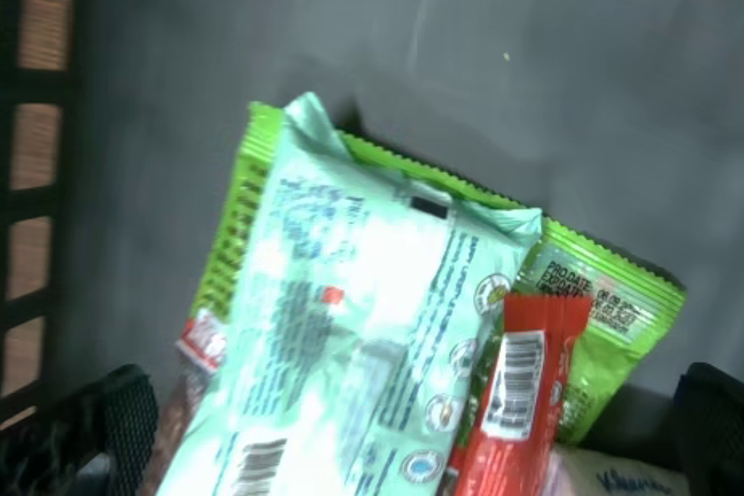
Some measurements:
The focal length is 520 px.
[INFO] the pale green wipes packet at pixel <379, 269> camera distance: 14.3cm
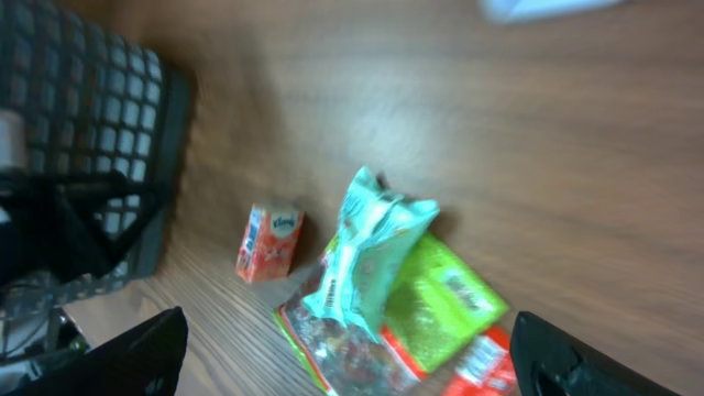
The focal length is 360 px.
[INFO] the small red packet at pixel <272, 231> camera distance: 33.3cm
